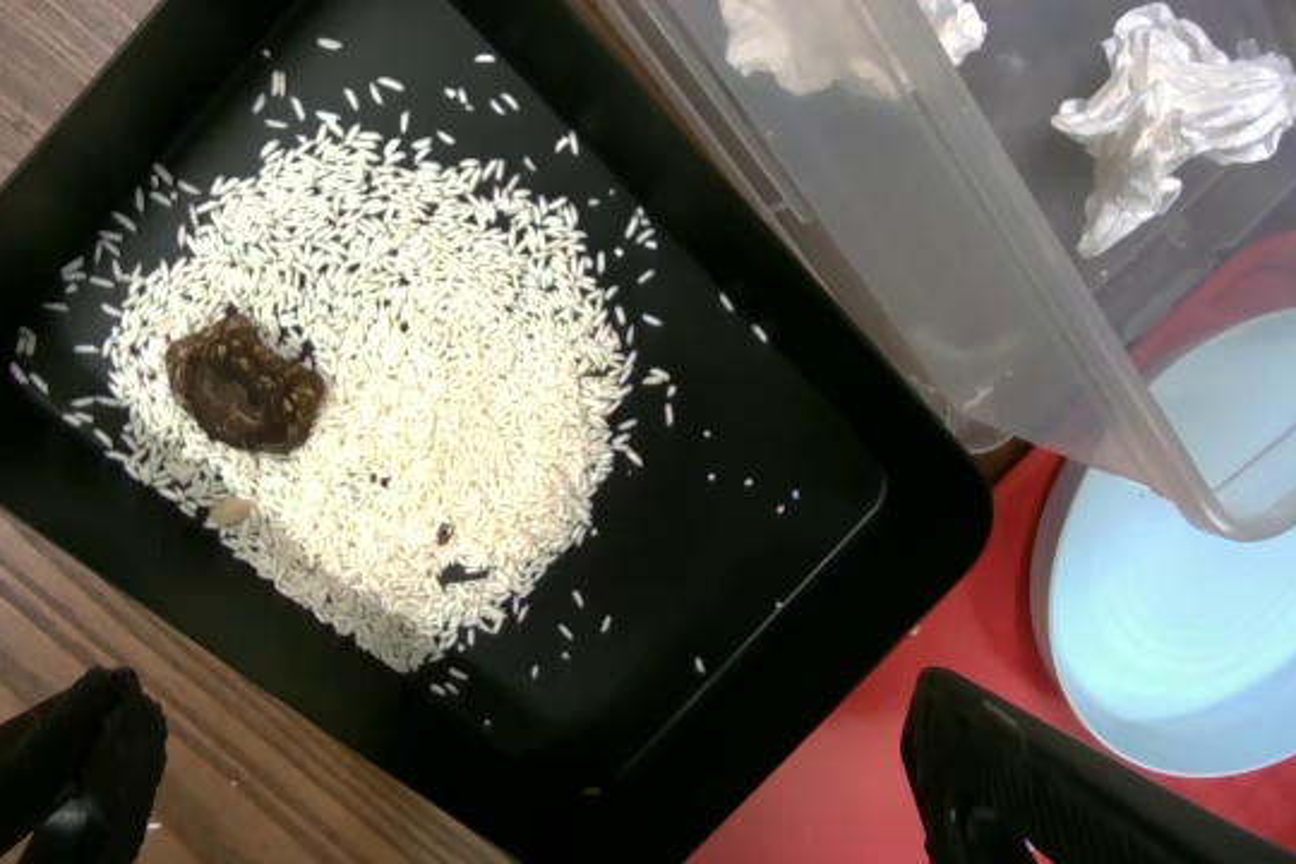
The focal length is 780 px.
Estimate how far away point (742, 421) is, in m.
0.26
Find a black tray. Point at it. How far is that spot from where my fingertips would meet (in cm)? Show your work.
Where the fingertips would meet: pixel (527, 711), depth ~ 9.5 cm
Black tray: pixel (625, 747), depth ~ 28.5 cm
Ahead = object depth - fingertip depth = 28.5 - 9.5 = 19.0 cm
Right of the fingertips ~ 3.4 cm
Down from the fingertips ~ 8.1 cm
Distance = sqrt(ahead**2 + right**2 + down**2) = sqrt(19.0**2 + 3.4**2 + 8.1**2) = 20.9 cm
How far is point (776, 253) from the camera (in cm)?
21.4
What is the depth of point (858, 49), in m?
0.21
